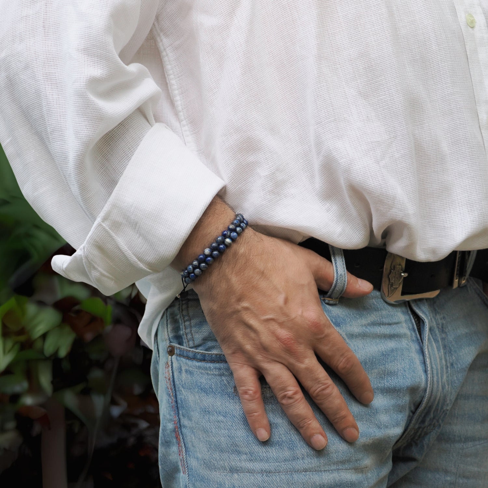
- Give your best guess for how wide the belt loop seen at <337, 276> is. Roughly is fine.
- 1 cm
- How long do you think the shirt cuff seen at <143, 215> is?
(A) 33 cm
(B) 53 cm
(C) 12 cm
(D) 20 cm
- C
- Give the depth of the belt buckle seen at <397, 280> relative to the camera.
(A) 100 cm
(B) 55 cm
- B
